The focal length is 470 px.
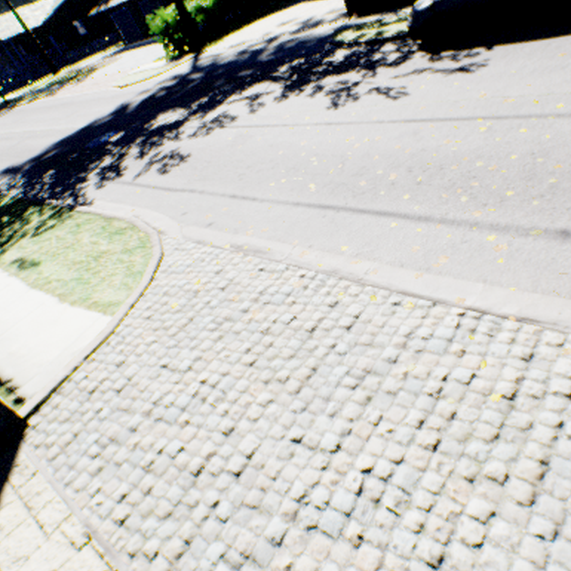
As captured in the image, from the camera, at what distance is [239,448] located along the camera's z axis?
438 centimetres

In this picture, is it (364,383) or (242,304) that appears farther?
(242,304)

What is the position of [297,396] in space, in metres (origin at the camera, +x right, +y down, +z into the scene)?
(0.13, 0.99, 4.49)

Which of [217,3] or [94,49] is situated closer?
[217,3]

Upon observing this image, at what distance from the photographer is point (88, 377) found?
243 inches

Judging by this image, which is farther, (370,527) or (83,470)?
(83,470)

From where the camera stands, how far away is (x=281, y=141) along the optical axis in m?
9.83

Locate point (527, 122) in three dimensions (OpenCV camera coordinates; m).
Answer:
(3.61, -2.43, 6.50)

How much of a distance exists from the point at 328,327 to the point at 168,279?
307 cm

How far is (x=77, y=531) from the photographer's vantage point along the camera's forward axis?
4.56m

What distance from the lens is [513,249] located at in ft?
15.6

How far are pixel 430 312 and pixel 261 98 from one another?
10.3 m

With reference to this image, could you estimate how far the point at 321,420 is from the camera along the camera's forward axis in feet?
13.8

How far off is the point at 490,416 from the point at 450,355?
2.24 feet

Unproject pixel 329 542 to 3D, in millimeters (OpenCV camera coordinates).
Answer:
(331, 1742, 3474)

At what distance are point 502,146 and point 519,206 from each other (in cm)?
158

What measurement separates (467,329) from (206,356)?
2.81m

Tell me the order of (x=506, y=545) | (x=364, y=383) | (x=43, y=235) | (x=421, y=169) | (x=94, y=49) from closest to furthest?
1. (x=506, y=545)
2. (x=364, y=383)
3. (x=421, y=169)
4. (x=43, y=235)
5. (x=94, y=49)

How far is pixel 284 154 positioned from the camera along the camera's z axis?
9184mm

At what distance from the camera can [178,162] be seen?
1144 centimetres

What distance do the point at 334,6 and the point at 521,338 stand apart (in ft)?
70.8

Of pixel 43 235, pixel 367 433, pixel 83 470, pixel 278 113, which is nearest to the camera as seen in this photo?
pixel 367 433

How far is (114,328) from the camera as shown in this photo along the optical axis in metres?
6.68
